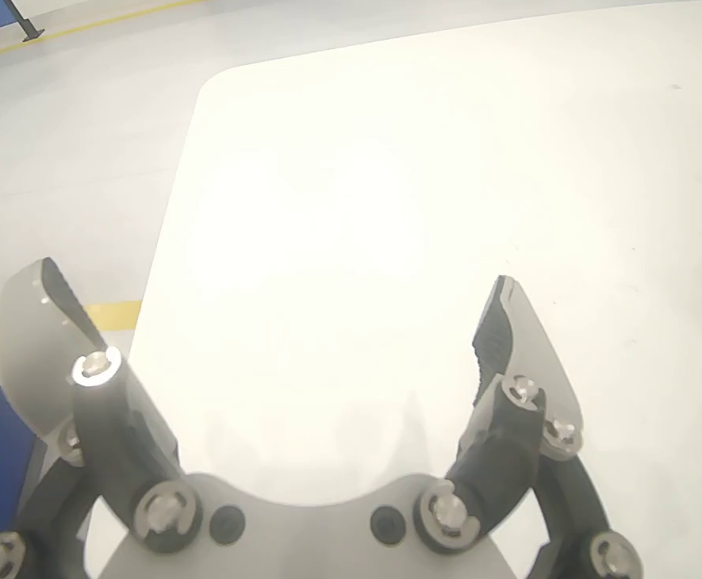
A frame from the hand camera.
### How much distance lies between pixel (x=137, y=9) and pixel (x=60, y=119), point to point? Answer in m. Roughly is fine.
about 1.28 m

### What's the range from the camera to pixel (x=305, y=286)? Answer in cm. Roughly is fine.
about 30 cm

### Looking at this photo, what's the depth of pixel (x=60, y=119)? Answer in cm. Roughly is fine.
about 177 cm

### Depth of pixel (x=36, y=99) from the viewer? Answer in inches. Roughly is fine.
about 75 in

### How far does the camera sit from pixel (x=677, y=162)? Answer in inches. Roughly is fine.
about 13 in

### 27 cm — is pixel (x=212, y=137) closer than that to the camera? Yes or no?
no

